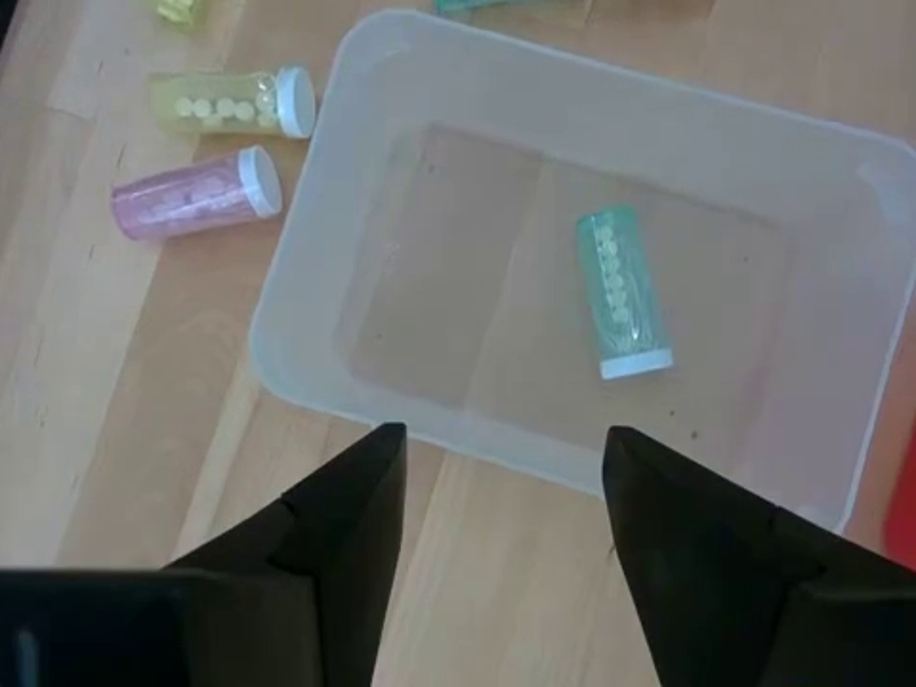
**Question:** Point to a pink vial, then give the depth in centimeters.
**Answer:** (195, 191), 24.3 cm

**Question:** yellow vial visible? Write 1 for yes and 0 for no.
**Answer:** 1

